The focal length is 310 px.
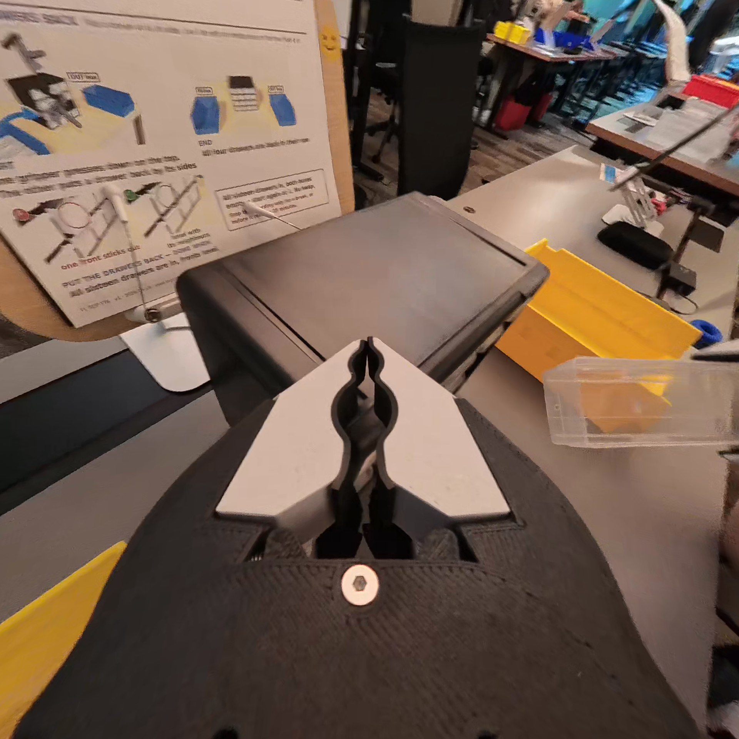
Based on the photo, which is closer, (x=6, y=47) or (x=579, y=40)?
(x=6, y=47)

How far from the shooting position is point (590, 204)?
106.6 cm

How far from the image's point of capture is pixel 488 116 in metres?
3.643

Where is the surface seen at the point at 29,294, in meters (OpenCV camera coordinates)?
(-0.237, -0.052, 0.216)

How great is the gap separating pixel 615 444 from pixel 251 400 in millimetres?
238

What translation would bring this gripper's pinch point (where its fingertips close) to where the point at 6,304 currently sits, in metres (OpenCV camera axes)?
(-0.246, -0.030, 0.058)

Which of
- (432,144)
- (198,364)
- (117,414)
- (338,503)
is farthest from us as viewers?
(432,144)

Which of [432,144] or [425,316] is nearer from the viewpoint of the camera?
[425,316]

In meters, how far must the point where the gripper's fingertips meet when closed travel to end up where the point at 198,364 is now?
0.325

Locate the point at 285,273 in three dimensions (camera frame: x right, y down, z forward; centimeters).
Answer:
(-5.7, -6.5, 20.9)

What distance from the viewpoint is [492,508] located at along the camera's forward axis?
0.065 m

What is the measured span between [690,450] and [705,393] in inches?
14.76

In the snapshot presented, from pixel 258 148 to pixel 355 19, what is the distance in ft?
5.885

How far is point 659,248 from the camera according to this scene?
86.0 centimetres

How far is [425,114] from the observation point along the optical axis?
86.2cm

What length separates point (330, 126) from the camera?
1.081 feet

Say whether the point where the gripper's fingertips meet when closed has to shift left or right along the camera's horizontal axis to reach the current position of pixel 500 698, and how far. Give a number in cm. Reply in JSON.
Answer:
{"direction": "right", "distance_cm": 1.7}

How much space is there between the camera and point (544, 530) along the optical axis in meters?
0.061

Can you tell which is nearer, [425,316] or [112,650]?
[112,650]

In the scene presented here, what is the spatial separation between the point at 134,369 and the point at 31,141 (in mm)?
246

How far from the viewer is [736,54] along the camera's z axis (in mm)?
3257

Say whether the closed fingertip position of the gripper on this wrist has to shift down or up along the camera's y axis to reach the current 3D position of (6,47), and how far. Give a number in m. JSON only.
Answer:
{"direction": "up", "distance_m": 0.163}

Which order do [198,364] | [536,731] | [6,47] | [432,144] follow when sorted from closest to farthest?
[536,731], [6,47], [198,364], [432,144]

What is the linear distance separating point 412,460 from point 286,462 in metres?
0.031

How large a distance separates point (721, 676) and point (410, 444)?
23.04 inches

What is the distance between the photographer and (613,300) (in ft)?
1.747

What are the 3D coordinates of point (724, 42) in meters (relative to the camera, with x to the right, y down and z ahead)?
(3.816, -3.518, 3.332)
